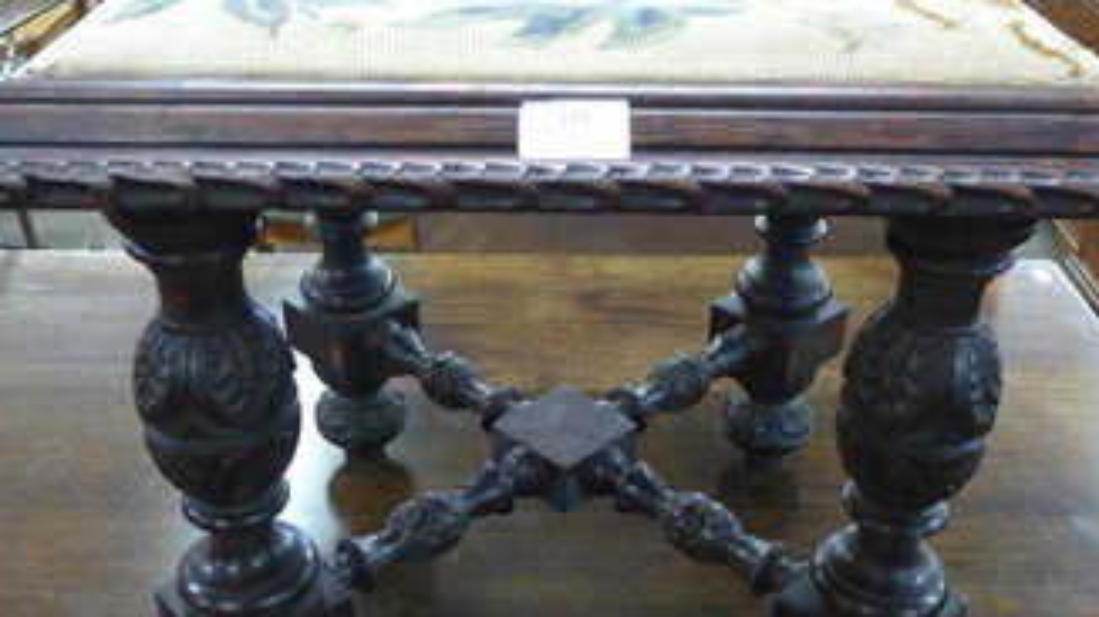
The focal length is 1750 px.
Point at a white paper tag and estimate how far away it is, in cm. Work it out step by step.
Location: (574, 129)
Opposite edges: (520, 129), (628, 129)
Size in the image = 628 - 520 = 108 px
Actual size ≈ 3.7 cm
Distance from the camera = focal length × actual size / size in the image = 1750 × 3.7 / 108 = 60.0 cm
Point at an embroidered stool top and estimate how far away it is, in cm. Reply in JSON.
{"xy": [578, 8], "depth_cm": 65.4}
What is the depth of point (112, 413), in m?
1.004
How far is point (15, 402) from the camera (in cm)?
100.7
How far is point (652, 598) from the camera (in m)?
0.869
